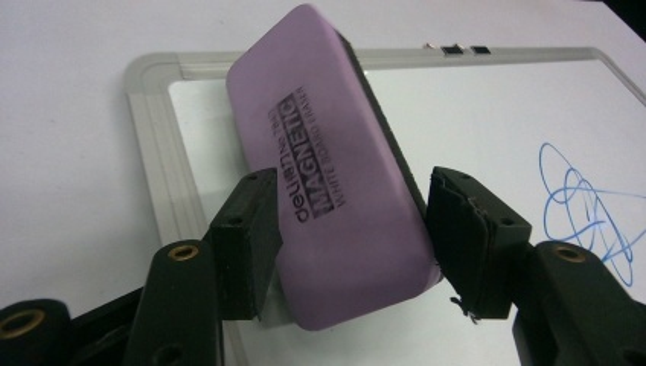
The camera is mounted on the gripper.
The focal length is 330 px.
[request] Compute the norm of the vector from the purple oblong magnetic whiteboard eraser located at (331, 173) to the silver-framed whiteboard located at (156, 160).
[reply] Estimated: 3.0in.
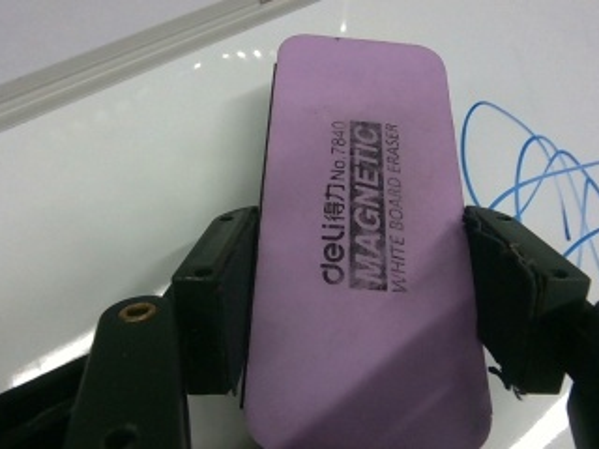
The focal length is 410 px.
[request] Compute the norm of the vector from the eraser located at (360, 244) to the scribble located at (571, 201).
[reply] Estimated: 3.8in.
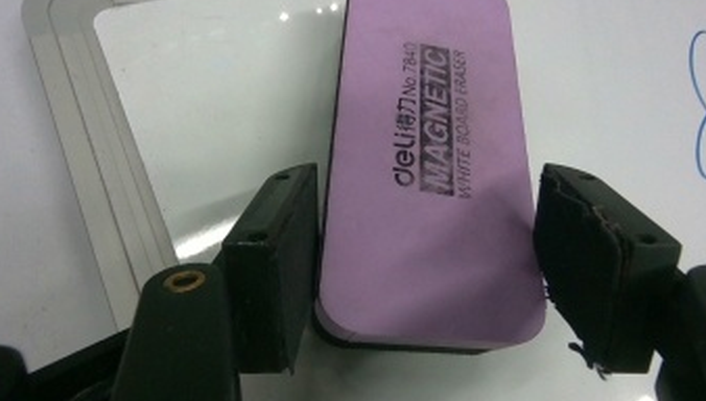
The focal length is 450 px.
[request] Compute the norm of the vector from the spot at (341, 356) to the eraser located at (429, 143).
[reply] Estimated: 2.3in.
